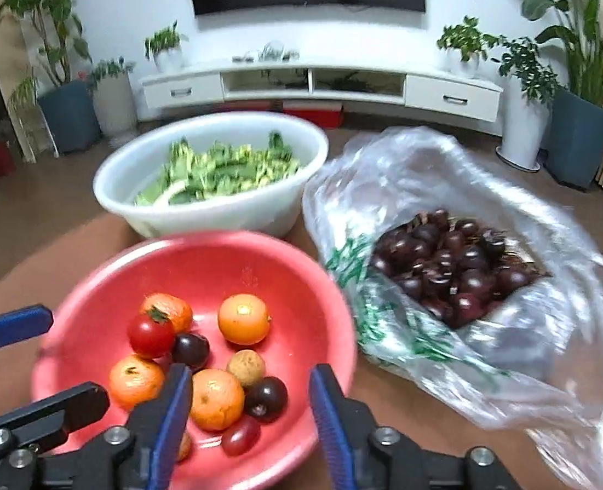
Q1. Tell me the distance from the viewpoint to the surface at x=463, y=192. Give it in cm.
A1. 25.2 cm

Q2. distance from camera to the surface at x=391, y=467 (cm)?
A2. 6.4 cm

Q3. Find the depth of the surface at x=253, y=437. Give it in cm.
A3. 16.9 cm

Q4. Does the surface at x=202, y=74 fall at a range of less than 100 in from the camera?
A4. yes

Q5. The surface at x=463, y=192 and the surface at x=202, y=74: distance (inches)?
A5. 71.9 in

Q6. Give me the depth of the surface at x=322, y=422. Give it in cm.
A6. 9.3 cm

